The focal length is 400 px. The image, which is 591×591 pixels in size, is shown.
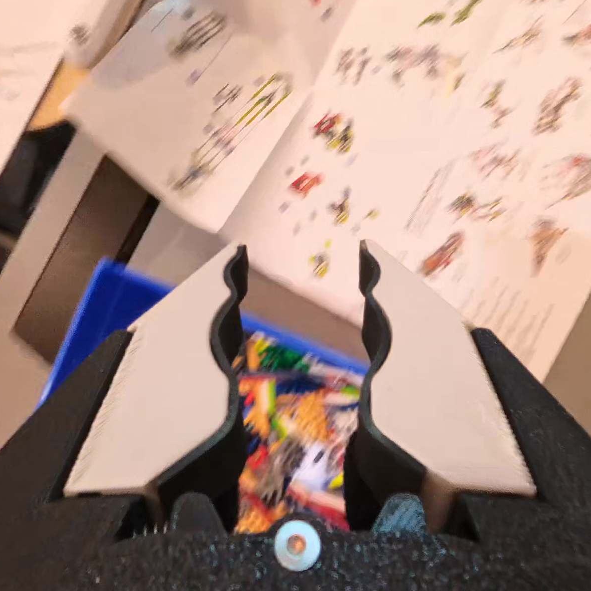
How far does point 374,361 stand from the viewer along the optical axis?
97mm

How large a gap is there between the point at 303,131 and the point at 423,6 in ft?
0.490

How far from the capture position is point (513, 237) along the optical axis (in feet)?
0.970

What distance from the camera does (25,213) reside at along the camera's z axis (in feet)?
5.532

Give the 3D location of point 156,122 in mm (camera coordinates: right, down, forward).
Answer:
(-108, -135, 313)

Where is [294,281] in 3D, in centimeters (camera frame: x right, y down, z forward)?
(-0.1, -1.3, 36.5)

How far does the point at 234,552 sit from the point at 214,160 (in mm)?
339

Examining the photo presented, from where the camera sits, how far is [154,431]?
7.1 centimetres

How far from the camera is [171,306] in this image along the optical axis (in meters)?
0.102

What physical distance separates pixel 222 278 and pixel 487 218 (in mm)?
265

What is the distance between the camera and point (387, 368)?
0.272 ft

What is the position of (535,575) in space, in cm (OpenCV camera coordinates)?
(3.1, 3.6, 5.1)

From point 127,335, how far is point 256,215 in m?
0.281

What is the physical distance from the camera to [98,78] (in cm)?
28.0

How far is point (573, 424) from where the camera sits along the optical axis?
7.0 cm

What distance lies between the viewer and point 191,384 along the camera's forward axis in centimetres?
8.0
